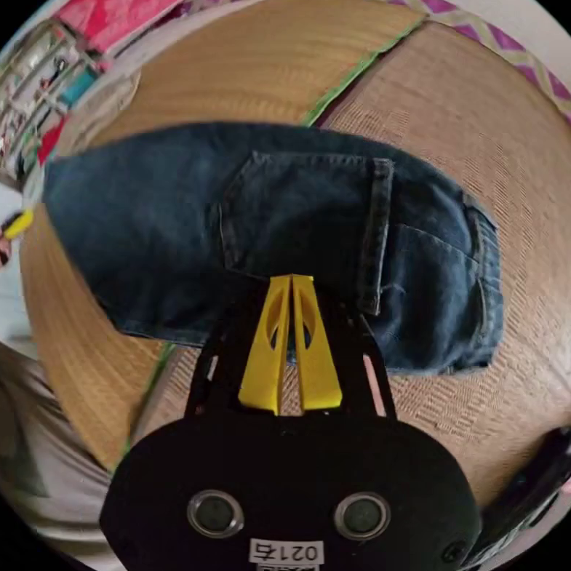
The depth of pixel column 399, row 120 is 258 mm.
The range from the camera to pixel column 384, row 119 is 263 mm.
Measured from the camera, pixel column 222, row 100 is 322 mm away.
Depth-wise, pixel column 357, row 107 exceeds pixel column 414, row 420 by 68 mm.
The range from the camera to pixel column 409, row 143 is 251 mm.
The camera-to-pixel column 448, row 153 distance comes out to 238 mm.
